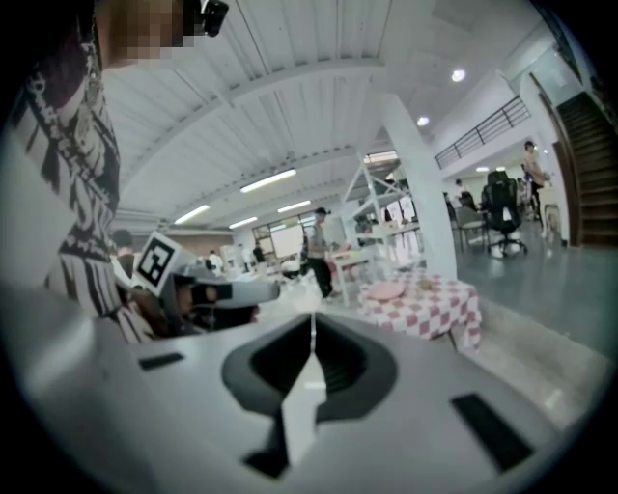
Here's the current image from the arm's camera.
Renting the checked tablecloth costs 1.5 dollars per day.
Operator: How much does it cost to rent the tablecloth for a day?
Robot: It costs 1.5 dollars per day.
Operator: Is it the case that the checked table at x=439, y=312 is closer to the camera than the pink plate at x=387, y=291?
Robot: Yes.
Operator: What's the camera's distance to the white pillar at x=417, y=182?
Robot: 4.1 feet.
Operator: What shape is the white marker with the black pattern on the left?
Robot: Square
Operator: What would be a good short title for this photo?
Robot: Gripper's view of a busy workshop
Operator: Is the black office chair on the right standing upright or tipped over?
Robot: The black office chair is standing upright.
